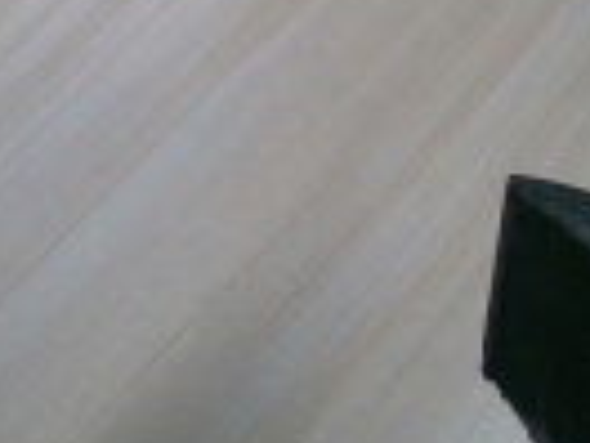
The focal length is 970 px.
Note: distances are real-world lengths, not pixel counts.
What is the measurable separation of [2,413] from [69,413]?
0.034 ft

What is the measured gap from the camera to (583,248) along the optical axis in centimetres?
9.0

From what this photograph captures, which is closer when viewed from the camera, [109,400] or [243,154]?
[109,400]

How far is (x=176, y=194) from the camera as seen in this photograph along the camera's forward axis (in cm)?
16.9

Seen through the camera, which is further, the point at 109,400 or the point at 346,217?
the point at 346,217

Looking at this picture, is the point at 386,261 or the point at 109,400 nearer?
the point at 109,400

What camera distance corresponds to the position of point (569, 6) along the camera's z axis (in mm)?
213

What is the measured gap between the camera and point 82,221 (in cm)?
16.2

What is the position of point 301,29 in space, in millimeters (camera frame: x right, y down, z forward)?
(1, -38, 194)

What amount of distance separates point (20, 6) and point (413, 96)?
78 mm

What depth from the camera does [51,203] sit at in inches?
6.39

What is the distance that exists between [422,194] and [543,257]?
85 mm

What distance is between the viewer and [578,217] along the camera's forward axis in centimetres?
9.4

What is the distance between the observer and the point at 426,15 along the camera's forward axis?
20.3cm

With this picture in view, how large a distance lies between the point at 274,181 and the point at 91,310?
0.042 meters

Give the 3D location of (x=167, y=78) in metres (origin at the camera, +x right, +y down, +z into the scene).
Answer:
(-0.024, -0.027, 0.181)

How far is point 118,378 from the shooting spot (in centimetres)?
15.1

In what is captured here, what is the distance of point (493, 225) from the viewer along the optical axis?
182 mm

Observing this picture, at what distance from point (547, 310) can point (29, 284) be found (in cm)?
8.9

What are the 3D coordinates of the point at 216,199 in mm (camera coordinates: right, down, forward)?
(-14, -4, 171)
